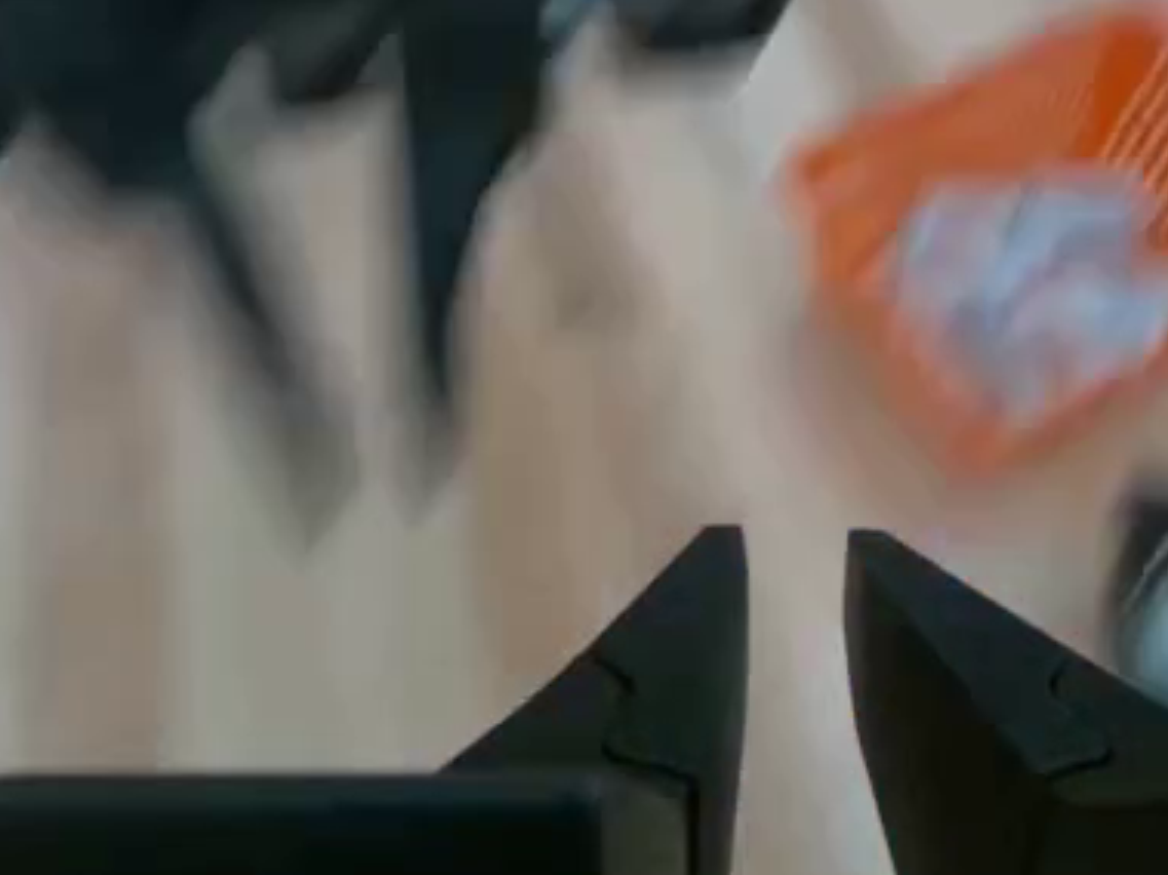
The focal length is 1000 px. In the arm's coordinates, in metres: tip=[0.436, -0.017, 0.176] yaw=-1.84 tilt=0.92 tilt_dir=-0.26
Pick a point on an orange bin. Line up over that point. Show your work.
Orange bin: at (1120, 97)
Where the gripper would land: (753, 834)
Error right in the picture ≈ 0.132 m
Error up in the picture ≈ 0.231 m
Picture right, in the arm's axes = (cos(yaw), sin(yaw)) = (cos(-1.84), sin(-1.84)) = (-0.266, -0.964)
Picture up, in the arm's axes = (-sin(yaw), cos(yaw)) = (0.964, -0.266)
Move = error right × picture right + error up × picture up = 0.132 × (-0.266, -0.964) + 0.231 × (0.964, -0.266) = (0.188, -0.189) m
Target = tip + move = (0.436, -0.017) + (0.188, -0.189) = (0.624, -0.206) m
Length of the move = √(0.188² + (-0.189)²) = 0.267 m
Lined up already (within 0.02 m)? 0.267 ≥ 0.02, so no
